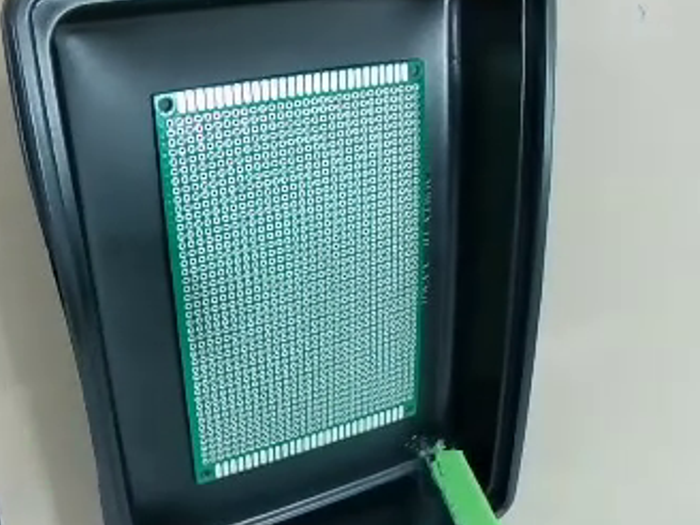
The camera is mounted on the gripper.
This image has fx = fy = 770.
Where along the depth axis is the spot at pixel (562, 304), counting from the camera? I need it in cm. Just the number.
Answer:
28.4
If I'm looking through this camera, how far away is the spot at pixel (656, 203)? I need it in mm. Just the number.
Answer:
295
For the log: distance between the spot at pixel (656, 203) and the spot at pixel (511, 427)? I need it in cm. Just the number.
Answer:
11.4
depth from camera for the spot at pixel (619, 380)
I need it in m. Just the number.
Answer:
0.323
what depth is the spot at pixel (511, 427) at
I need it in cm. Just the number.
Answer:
24.8
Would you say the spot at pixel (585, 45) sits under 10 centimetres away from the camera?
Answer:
No.
